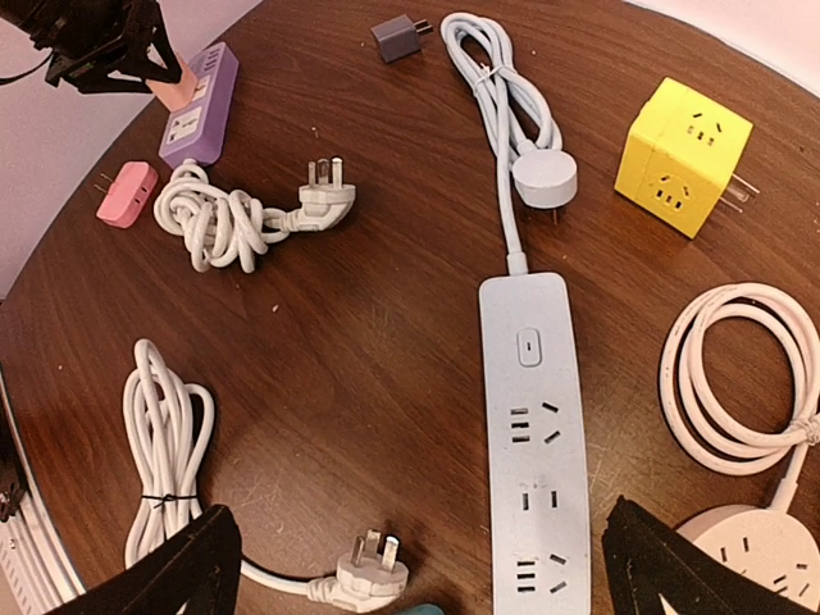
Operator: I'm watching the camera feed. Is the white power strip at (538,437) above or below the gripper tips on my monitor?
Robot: In the image, the white power strip at (538,437) is above the gripper tips.
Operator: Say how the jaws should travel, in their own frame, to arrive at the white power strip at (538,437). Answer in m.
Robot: The TCP reaches the white power strip at (538,437) after a tool-frame translation of 0.053 meters right, 0.041 meters down and 0.081 meters forward.
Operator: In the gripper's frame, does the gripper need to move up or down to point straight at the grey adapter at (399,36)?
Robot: For pointing at the grey adapter at (399,36), the required vertical shift in the gripper's own frame is up.
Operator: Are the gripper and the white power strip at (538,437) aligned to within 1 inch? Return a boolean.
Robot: False
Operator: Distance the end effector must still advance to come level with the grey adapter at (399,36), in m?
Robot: 0.311 meters or so.
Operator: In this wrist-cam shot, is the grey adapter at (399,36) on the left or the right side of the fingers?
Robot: It's left for the grey adapter at (399,36).
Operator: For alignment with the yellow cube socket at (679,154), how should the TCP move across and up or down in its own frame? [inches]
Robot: The gripper should go 5.1 inches right and 3.3 inches up.
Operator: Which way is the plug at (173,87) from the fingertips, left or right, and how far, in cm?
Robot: Roughly 21.8 centimeters left for the plug at (173,87).
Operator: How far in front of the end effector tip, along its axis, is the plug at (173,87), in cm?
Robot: I'd say 29.8 centimeters.
